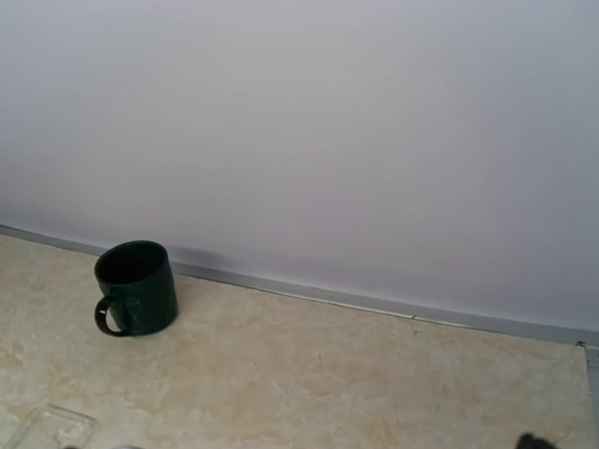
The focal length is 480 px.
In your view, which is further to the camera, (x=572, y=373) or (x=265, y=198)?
(x=265, y=198)

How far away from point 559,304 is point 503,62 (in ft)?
0.991

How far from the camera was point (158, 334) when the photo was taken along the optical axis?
558 millimetres

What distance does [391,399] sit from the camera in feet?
1.527

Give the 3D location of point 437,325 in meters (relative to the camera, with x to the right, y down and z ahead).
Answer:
(0.171, 0.121, 0.551)

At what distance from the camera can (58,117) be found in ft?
2.064

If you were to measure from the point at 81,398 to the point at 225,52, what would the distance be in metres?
0.409

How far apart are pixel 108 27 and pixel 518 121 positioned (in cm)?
47.7

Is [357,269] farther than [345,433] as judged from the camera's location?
Yes

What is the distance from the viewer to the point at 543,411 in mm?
435

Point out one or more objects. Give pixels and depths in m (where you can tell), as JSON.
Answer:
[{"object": "clear phone case", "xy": [49, 428]}, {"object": "mug", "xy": [137, 288], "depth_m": 0.513}]

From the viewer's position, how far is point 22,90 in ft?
2.048

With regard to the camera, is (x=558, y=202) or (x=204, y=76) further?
(x=204, y=76)

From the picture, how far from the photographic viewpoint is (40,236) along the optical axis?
2.518 feet

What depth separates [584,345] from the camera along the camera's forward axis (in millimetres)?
512

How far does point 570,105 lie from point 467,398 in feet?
1.019

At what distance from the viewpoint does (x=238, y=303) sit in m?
0.602

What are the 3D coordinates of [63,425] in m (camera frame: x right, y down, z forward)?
(-0.241, 0.208, 0.445)
